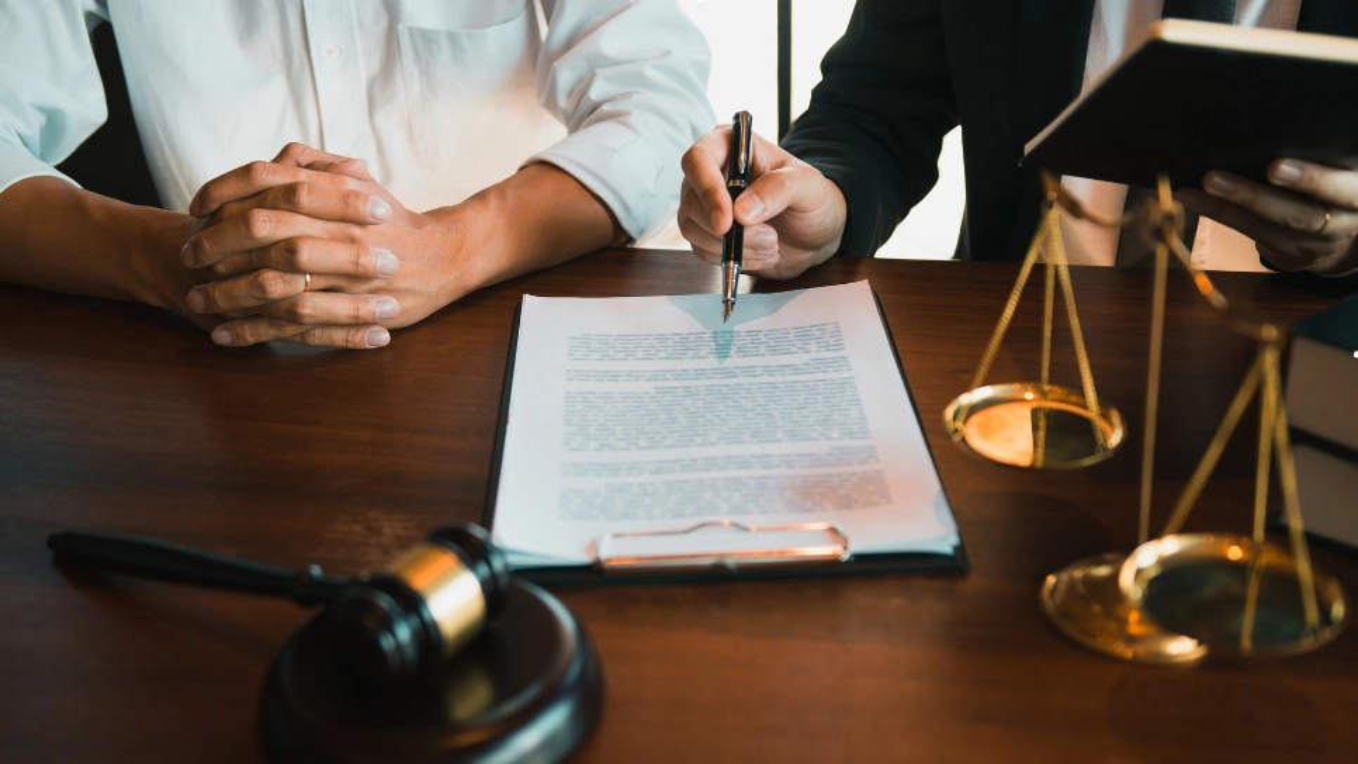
Input: Could you figure out which of the black clipboard at (727, 567) and the fountain pen at (738, 230) is farther away?
Output: fountain pen
Input: The fountain pen at (738, 230) — how long is it? Give it in inches. A rough figure will do. Just the number.
Output: 5
